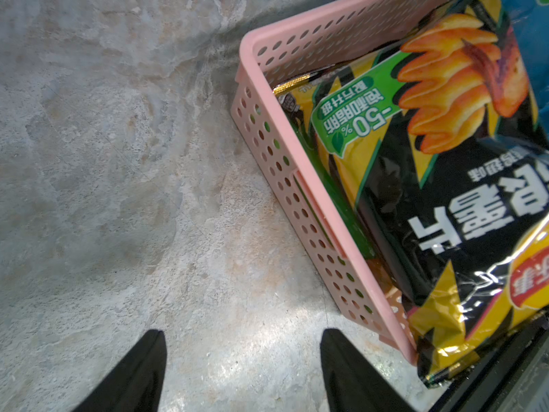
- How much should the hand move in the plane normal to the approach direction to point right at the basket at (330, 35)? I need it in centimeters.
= right: 8.2, up: 12.7
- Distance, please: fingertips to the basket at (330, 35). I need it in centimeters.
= 24.8
